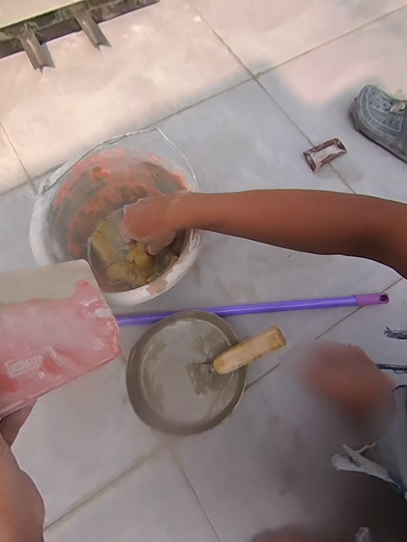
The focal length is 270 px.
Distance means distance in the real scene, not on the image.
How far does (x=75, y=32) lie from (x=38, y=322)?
825 millimetres

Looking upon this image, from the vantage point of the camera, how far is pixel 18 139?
0.63 metres

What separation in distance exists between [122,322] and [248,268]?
0.876 ft

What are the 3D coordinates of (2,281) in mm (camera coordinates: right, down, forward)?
(-210, 11, 286)

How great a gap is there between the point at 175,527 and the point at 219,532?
6.9 centimetres

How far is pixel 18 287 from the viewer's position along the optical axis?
292mm

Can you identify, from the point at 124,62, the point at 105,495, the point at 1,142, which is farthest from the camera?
the point at 124,62

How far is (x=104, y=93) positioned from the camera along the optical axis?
663 millimetres

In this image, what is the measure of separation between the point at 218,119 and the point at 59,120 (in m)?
0.38

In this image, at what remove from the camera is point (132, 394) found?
423mm

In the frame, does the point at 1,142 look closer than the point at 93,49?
Yes

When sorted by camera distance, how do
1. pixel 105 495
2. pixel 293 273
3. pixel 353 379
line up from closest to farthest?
1. pixel 105 495
2. pixel 353 379
3. pixel 293 273

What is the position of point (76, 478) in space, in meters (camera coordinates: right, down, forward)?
(-0.202, 0.329, 0.435)

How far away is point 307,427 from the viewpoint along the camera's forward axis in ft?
1.57

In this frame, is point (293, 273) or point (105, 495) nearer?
point (105, 495)

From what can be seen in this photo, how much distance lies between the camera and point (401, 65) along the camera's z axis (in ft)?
2.33

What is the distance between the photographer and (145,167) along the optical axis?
45.8 centimetres

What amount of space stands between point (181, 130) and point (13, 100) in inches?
16.35

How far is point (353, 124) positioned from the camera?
64.4 cm

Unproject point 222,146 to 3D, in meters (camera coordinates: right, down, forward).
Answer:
(0.044, -0.292, 0.643)

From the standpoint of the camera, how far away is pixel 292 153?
0.64 meters

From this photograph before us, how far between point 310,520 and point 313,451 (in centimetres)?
9.3

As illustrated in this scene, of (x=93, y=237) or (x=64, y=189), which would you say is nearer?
(x=64, y=189)
